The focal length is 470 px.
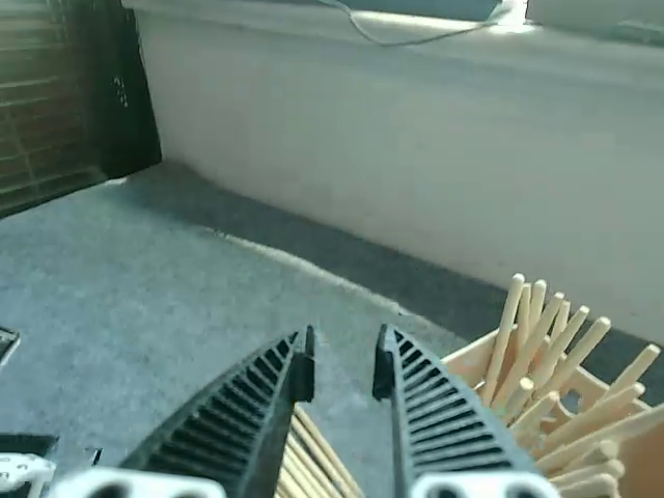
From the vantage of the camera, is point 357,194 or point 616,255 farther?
point 357,194

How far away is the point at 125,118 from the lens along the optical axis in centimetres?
71.6

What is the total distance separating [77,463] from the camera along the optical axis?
0.336 m

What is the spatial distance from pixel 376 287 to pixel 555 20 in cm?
29.7

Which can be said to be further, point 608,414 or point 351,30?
point 351,30

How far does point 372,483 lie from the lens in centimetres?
33.1

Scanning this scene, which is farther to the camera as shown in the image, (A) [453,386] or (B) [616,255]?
(B) [616,255]

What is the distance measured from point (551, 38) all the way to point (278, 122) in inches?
13.34

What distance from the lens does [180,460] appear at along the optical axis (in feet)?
0.263

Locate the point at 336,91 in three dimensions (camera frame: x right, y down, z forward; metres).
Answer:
(-0.009, -0.176, 0.522)

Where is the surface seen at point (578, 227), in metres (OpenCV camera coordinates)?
(0.220, -0.020, 0.440)

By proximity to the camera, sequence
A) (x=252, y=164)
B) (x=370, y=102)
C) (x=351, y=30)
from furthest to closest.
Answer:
1. (x=252, y=164)
2. (x=370, y=102)
3. (x=351, y=30)

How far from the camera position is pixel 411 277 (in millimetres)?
534

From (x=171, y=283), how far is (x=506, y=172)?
1.211 feet

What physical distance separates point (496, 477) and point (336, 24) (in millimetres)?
459

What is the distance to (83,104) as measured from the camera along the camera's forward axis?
666 millimetres

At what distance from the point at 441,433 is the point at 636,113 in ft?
1.236

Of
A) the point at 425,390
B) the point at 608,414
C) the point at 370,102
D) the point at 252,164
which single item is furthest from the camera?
the point at 252,164

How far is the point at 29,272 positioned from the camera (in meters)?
0.523

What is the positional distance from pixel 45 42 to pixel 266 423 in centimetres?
69.8

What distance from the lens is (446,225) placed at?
52.4 centimetres

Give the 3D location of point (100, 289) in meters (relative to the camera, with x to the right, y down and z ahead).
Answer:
(-0.261, 0.043, 0.502)

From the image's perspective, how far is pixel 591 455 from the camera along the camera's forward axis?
0.541 feet
